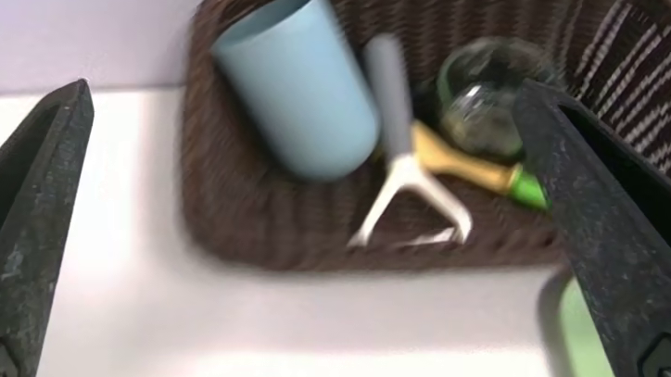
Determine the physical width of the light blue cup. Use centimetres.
approximately 7.2cm

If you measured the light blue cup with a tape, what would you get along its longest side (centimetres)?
approximately 11.8cm

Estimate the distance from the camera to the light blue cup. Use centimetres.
approximately 33.6cm

